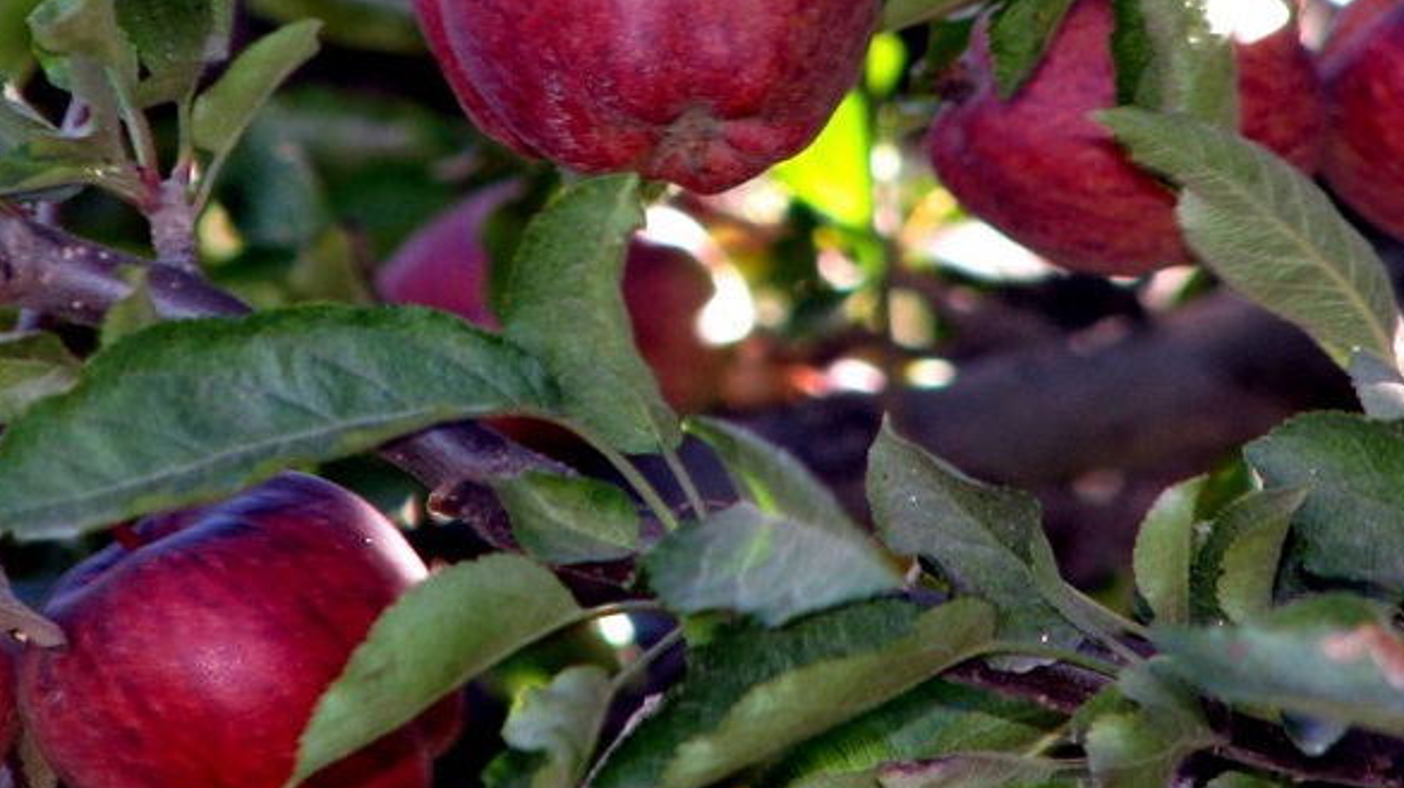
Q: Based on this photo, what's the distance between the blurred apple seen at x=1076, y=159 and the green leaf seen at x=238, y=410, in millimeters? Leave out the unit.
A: 254
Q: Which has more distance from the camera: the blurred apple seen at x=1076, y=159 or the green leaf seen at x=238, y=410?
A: blurred apple
